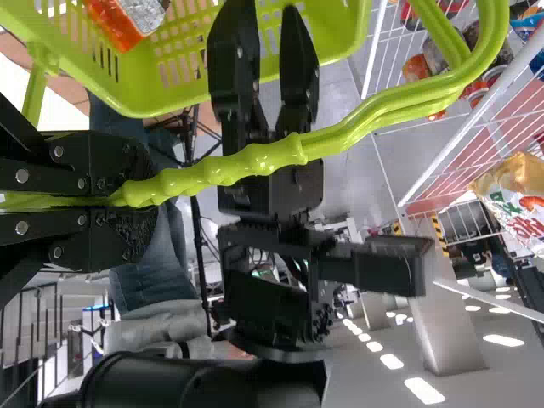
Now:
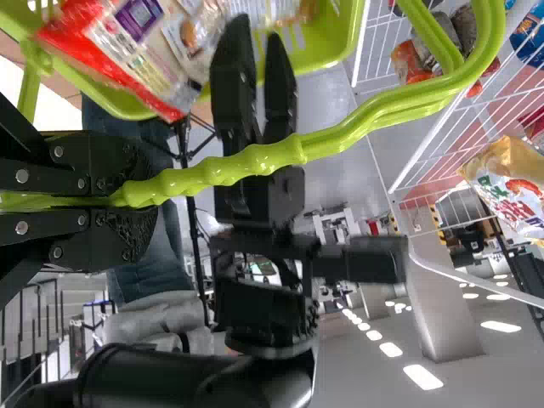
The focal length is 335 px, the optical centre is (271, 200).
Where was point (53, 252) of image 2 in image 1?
on the gripper
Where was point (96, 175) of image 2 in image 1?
on the gripper
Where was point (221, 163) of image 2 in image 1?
moved
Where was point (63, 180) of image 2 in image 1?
on the gripper
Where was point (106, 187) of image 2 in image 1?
on the gripper
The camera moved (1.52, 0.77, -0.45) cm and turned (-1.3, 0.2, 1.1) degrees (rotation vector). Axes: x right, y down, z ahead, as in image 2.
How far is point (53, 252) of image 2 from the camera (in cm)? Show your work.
Match in image 1: it moves with the camera, so can't triangulate
Depth by eye ≈ 14.2 cm
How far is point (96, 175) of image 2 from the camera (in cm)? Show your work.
Match in image 1: it moves with the camera, so can't triangulate
Depth by eye ≈ 16.1 cm
